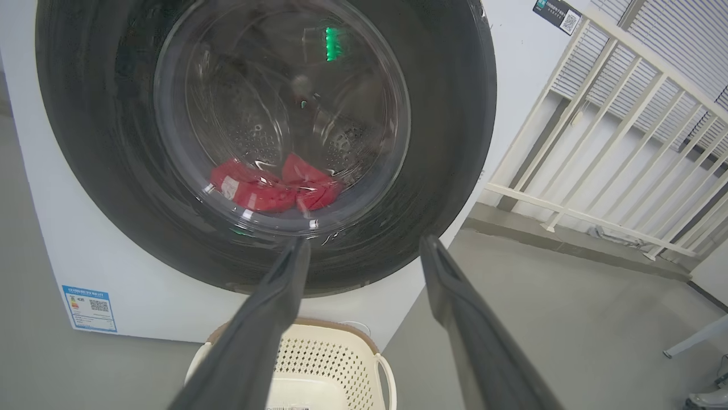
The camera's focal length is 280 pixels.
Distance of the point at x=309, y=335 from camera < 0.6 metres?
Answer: yes
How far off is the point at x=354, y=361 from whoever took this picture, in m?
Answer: about 0.504 metres
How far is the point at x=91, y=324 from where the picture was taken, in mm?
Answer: about 435 millimetres
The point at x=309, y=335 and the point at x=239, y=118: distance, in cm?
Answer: about 37.9 centimetres
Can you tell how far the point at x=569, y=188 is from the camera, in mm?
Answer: about 1427 millimetres
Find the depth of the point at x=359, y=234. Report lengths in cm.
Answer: about 38.9 centimetres
